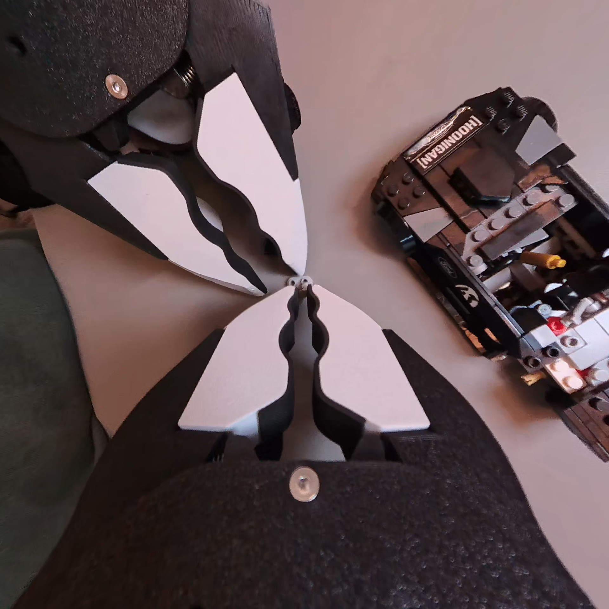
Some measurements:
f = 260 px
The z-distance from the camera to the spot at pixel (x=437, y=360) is 14.2 centimeters.
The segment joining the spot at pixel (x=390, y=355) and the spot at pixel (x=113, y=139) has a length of 12.2 centimeters.
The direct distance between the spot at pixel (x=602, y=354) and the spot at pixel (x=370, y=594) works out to 13.2 centimeters.
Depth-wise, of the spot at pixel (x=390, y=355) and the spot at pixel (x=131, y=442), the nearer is the spot at pixel (x=131, y=442).
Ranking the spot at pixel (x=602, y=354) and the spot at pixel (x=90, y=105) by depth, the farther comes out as the spot at pixel (x=602, y=354).
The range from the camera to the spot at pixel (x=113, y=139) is 9.0 centimeters.
